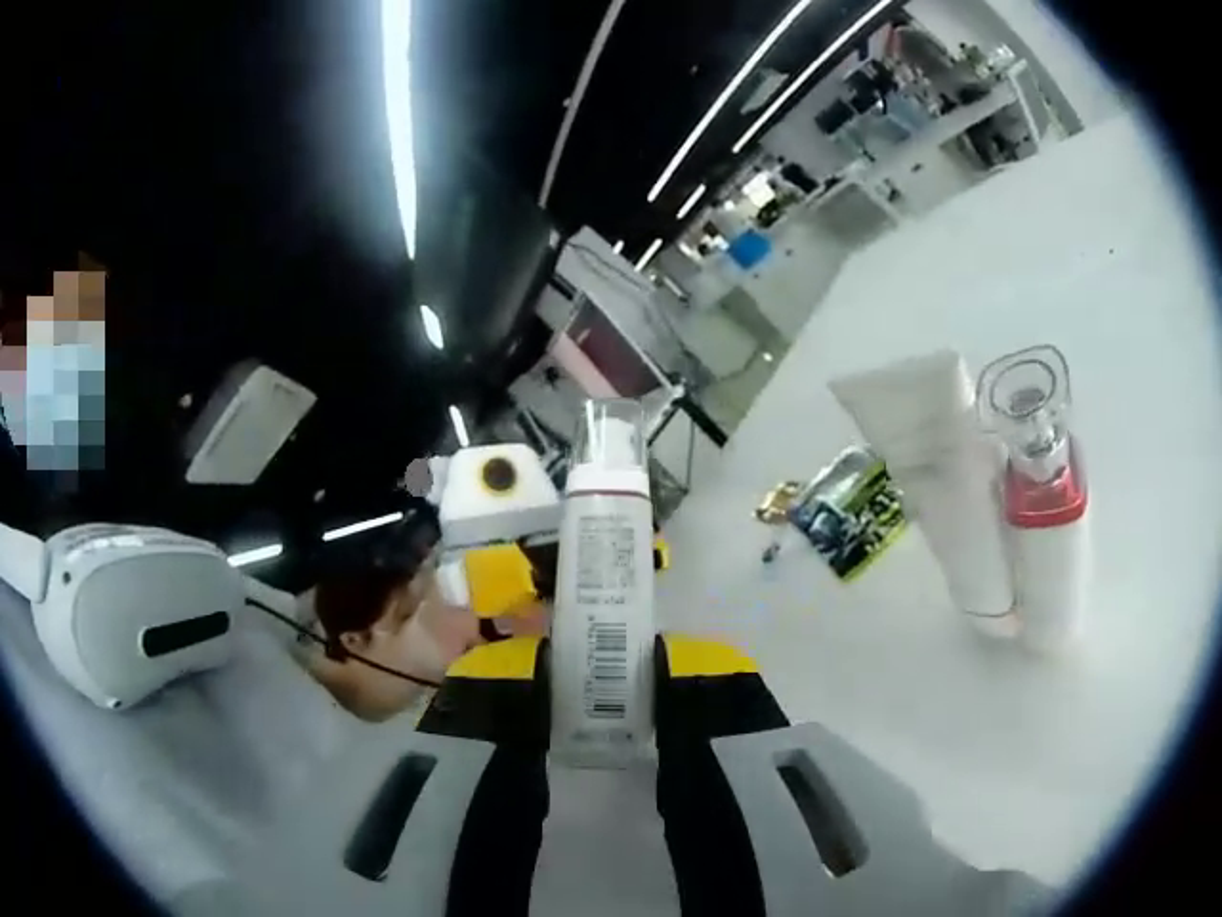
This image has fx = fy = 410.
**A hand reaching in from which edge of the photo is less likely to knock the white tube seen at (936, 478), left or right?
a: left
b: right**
a

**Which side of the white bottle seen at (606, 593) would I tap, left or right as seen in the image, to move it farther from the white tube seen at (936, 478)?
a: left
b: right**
b

